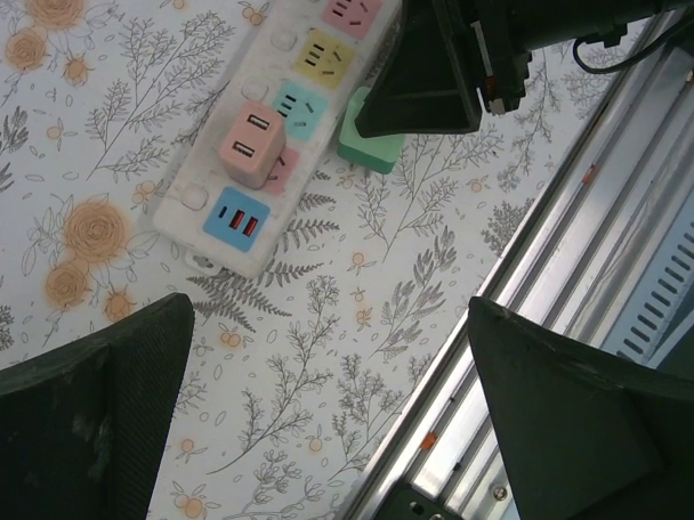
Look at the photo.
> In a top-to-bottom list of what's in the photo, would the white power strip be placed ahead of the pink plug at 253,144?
Yes.
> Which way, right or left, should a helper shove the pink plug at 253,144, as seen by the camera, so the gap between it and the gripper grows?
Left.
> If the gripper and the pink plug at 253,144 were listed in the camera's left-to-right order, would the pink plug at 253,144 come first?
Yes.
